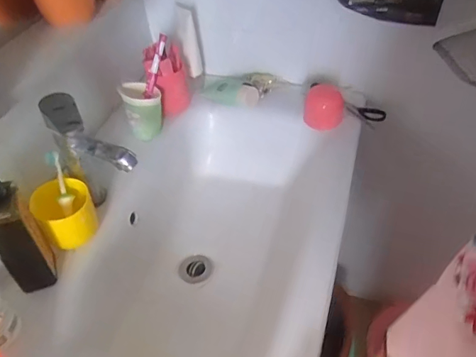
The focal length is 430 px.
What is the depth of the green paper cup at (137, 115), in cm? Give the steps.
Edge pixels: (132, 82), (151, 139)
Physical size: about 11.5 cm
Apparent size = sqrt((151 - 132)^2 + (139 - 82)^2) = 60 px
Depth = focal length * physical size / apparent size = 430 * 11.5 / 60 = 82.4 cm
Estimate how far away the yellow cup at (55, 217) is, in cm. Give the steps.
Edge pixels: (47, 181), (87, 242)
Physical size: about 10.6 cm
Apparent size = sqrt((87 - 47)^2 + (242 - 181)^2) = 73 px
Depth = focal length * physical size / apparent size = 430 * 10.6 / 73 = 62.4 cm
